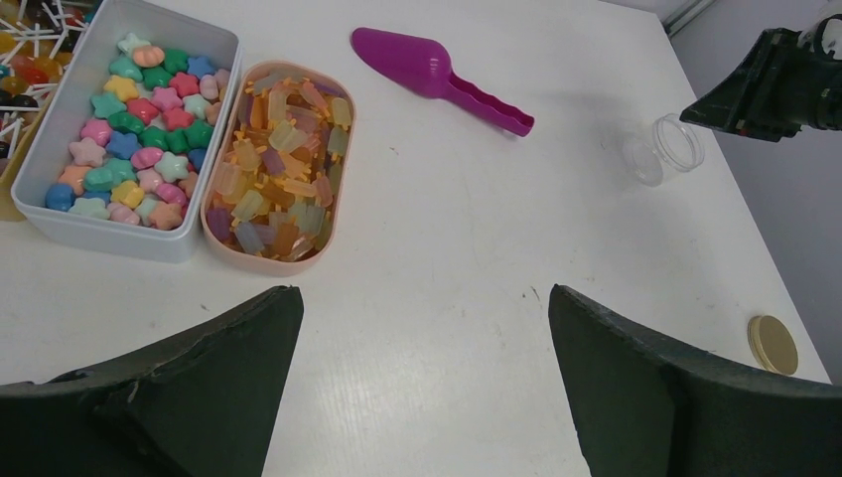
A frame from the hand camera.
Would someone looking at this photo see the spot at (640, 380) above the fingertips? No.
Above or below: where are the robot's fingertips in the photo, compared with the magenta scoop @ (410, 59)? In the photo, the robot's fingertips are below the magenta scoop @ (410, 59).
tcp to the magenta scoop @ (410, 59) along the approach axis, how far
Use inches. Approx. 14.7 inches.
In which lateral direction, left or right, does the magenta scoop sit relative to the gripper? That's left.
